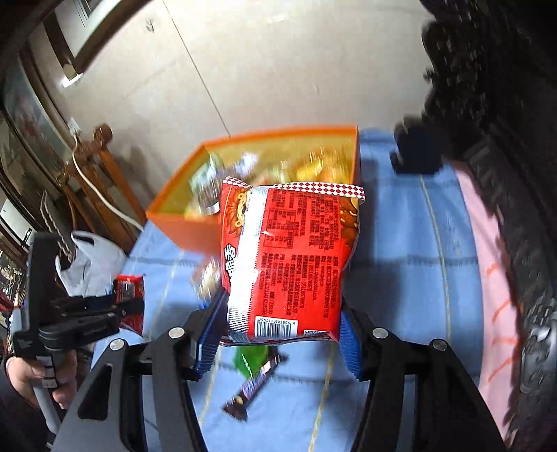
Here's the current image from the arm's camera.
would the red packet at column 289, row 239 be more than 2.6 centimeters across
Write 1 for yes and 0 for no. 1
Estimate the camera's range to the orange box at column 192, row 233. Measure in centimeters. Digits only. 30.4
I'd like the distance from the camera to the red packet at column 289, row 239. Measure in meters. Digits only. 0.099
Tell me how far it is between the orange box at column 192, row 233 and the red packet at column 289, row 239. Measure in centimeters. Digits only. 24.7
